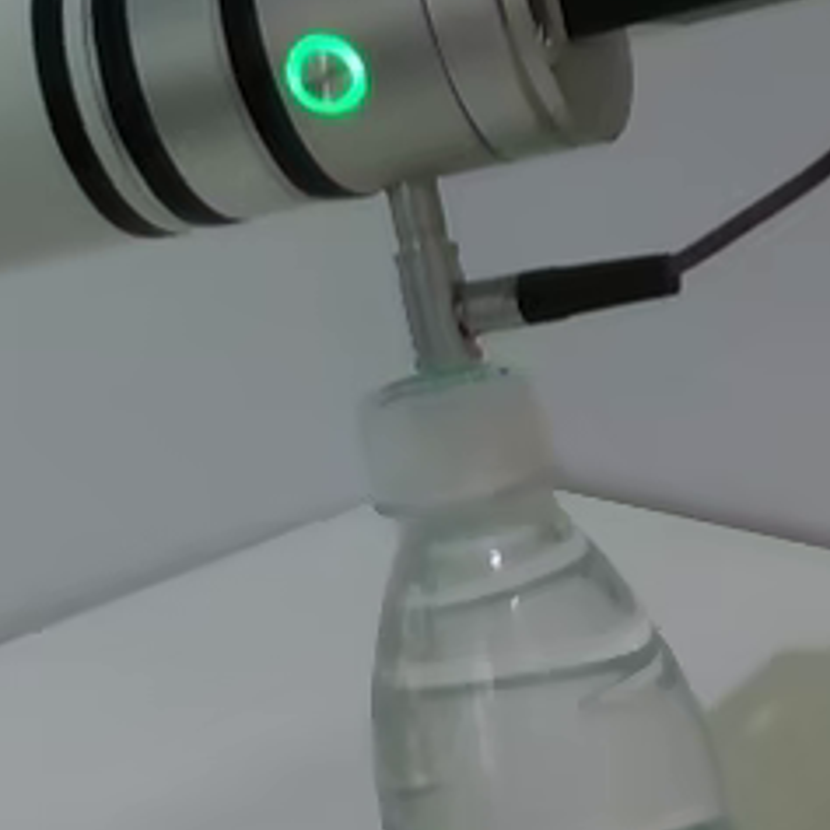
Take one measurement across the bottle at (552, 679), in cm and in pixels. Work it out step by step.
Actual span ≈ 5.4 cm
Endpoints: (375, 726), (666, 650)
Span in the image = √((666 - 375)² + (726 - 650)²) = 301 px
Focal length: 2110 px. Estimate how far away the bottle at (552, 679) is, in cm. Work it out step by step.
Depth = focal length × actual span / span in the image = 2110 × 5.4 / 301 = 37.9 cm
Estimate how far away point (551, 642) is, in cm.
36.3
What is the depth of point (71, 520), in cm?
94.5
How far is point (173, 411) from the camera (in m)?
0.96
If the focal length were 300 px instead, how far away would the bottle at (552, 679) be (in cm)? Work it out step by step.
Depth = focal length × actual span / span in the image = 300 × 5.4 / 301 = 5.4 cm
